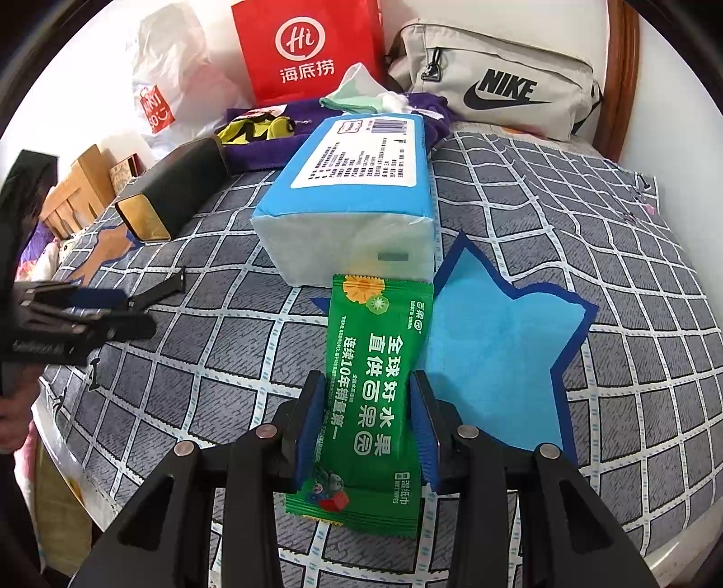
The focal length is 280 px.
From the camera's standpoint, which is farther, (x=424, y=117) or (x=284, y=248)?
(x=424, y=117)

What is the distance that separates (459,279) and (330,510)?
0.14m

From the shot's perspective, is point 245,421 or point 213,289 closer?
point 245,421

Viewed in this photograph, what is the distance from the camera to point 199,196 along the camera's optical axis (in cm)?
24.0

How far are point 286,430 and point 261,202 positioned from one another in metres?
0.11

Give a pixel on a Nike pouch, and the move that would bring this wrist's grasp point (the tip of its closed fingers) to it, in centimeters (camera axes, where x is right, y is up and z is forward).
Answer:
[497, 91], offset (19.2, 35.6, 15.5)

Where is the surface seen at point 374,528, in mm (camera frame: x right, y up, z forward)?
(3, -87, 85)

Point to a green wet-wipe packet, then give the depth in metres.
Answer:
(375, 385), 0.118 metres

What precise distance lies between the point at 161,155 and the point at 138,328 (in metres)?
0.52

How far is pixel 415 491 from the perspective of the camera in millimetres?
93

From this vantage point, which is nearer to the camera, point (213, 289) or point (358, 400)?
point (358, 400)

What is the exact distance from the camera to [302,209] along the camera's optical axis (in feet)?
0.39

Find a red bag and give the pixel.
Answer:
[307,50]

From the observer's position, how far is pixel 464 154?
260mm

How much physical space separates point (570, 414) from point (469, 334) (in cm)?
6.9

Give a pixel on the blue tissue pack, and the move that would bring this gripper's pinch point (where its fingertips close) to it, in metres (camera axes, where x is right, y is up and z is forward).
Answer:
[357, 190], offset (-0.006, 0.091, -0.006)

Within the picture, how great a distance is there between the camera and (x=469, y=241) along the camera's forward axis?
177mm

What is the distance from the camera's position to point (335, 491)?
9.5 cm

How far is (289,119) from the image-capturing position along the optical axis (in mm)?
289

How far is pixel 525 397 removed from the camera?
109 mm

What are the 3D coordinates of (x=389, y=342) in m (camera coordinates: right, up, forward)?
(0.010, -0.016, 0.129)
